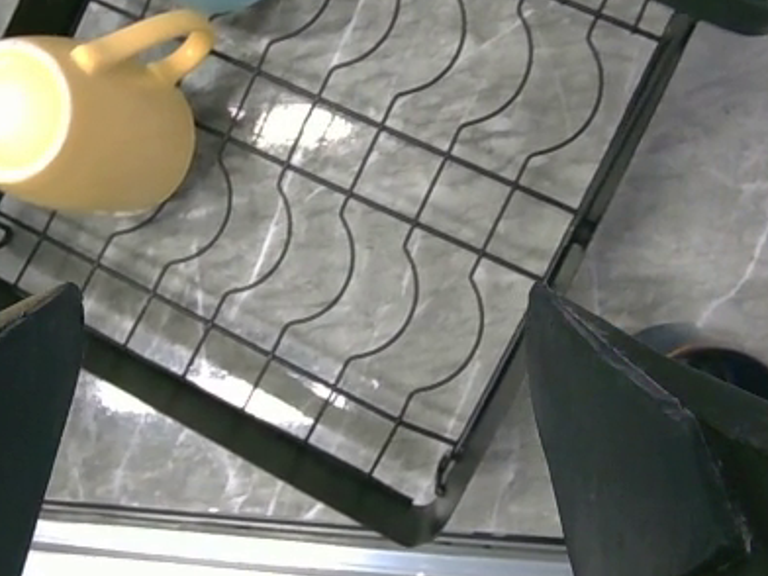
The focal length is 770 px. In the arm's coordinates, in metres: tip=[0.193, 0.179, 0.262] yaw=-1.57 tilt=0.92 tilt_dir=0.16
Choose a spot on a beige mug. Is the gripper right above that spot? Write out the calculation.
Beige mug: pixel (69, 124)
Spot straight below the gripper: (423, 264)
Gap right in the picture ≈ -0.125 m
Gap up in the picture ≈ 0.058 m
Picture right, in the arm's axes = (cos(yaw), sin(yaw)) = (cos(-1.57), sin(-1.57)) = (0.001, -1.000)
Picture up, in the arm's axes = (-sin(yaw), cos(yaw)) = (1.000, 0.001)
Move = gap right × picture right + gap up × picture up = -0.125 × (0.001, -1.000) + 0.058 × (1.000, 0.001) = (0.058, 0.125) m
Target = tip + move = (0.193, 0.179) + (0.058, 0.125) = (0.251, 0.304) m
Length of the move = √(0.058² + 0.125²) = 0.138 m
Lined up (within 0.02 m)? 0.138 ≥ 0.02, so no
